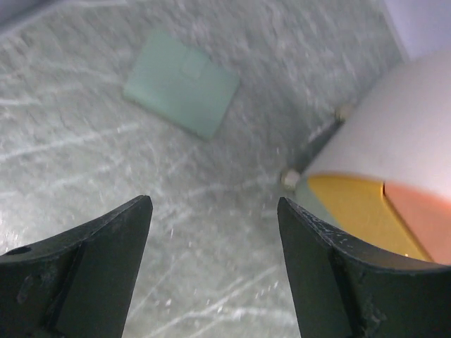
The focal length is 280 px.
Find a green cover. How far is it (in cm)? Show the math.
Position in the image: (174, 81)
Endpoints: (137, 61), (227, 107)
Span in the image = sqrt((227 - 137)**2 + (107 - 61)**2) = 101 px
Real span ~ 11.1 cm
Depth = focal length * real span / span in the image = 280 * 11.1 / 101 = 30.8 cm
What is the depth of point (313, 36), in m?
0.37
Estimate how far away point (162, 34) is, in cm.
30.0
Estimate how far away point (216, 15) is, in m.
0.32
